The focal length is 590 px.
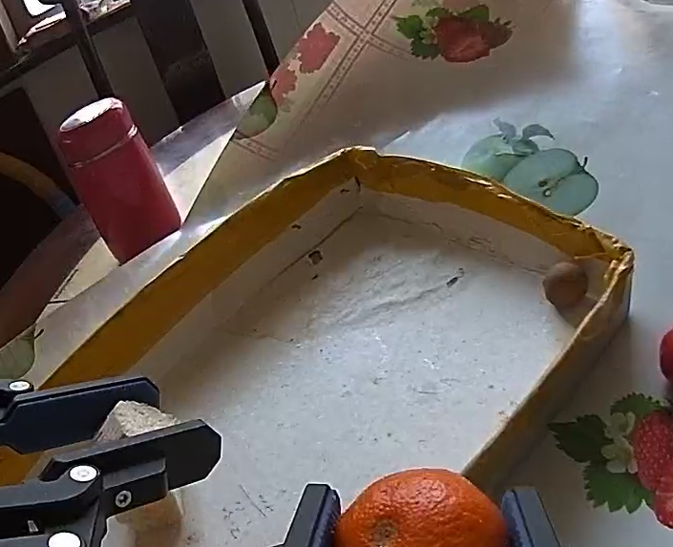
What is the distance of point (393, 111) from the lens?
429 mm

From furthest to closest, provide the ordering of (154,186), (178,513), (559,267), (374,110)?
(154,186), (374,110), (559,267), (178,513)

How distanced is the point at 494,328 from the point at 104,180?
0.329 metres

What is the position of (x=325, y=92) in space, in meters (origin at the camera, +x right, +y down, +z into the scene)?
(-0.012, -0.145, 0.454)

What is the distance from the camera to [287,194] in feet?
1.090

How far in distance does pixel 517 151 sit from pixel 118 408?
0.278 metres

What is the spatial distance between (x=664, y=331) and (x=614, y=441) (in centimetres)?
6.5

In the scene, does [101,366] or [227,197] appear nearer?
[101,366]

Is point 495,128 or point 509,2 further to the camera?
point 509,2

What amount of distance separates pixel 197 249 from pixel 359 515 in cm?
22.6

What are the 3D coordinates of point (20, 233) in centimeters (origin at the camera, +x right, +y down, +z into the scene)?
(-75.5, -11.5, 125.7)

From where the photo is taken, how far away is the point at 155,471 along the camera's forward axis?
0.150 metres

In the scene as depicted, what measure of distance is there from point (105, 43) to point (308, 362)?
1133 millimetres

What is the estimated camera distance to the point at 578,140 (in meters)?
0.337

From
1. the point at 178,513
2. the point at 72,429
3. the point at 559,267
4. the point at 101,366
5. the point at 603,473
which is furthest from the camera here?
the point at 101,366

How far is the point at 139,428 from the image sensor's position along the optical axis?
16.8 cm

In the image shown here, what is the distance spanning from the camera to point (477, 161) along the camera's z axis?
1.173 ft

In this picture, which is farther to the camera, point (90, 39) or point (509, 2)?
point (90, 39)

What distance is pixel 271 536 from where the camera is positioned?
216mm

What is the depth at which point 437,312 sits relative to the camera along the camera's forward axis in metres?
0.287

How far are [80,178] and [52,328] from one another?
13.7cm

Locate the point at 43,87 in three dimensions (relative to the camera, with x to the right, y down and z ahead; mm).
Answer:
(-657, -426, 1149)

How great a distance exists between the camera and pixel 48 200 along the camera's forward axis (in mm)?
1252
